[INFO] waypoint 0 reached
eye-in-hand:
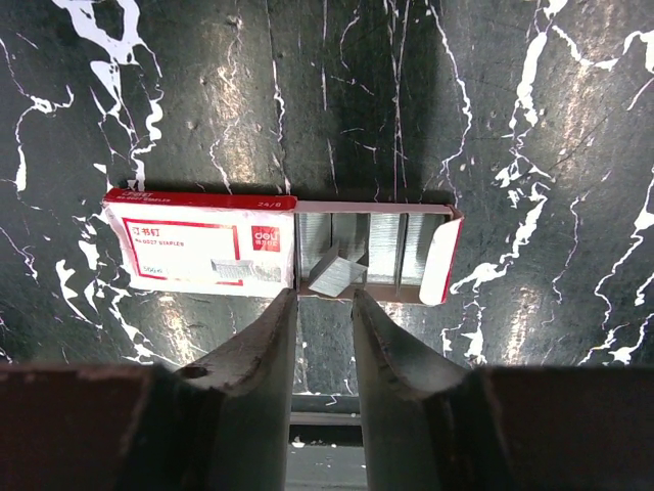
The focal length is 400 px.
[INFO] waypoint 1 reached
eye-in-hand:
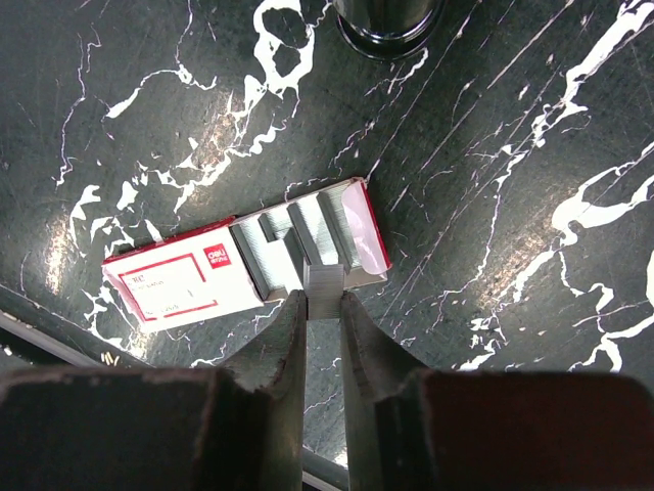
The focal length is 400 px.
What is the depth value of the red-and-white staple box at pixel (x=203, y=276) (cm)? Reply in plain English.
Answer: Approximately 17.3 centimeters.
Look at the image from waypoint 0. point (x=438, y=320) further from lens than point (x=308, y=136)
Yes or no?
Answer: Yes
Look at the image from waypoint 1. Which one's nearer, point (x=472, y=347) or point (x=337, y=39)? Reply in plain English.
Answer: Point (x=337, y=39), I think.
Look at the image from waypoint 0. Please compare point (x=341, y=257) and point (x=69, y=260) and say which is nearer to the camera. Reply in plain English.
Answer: Point (x=341, y=257), by the look of it.
